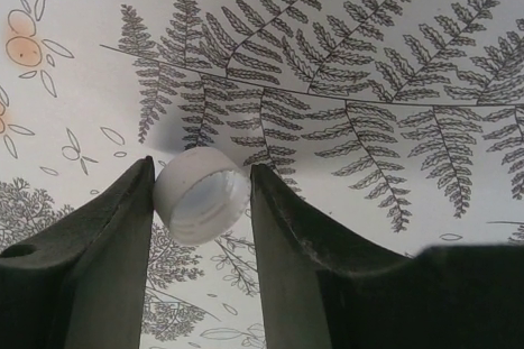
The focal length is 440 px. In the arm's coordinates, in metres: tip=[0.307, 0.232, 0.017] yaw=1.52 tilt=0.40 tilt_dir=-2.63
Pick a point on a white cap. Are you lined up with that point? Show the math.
White cap: pixel (201, 199)
Spot straight below the gripper: (202, 170)
Error right in the image ≈ 0.003 m
Error up in the image ≈ 0.002 m
Image right, in the arm's axes = (cos(yaw), sin(yaw)) = (cos(1.52), sin(1.52)) = (0.051, 0.999)
Image up, in the arm's axes = (-sin(yaw), cos(yaw)) = (-0.999, 0.051)
Move = error right × image right + error up × image up = 0.003 × (0.051, 0.999) + 0.002 × (-0.999, 0.051) = (-0.002, 0.003) m
New position = tip + move = (0.307, 0.232) + (-0.002, 0.003) = (0.305, 0.235) m
Distance to move = √((-0.002)² + 0.003²) = 0.004 m
Lined up (within 0.02 m)? 0.004 < 0.02, so yes
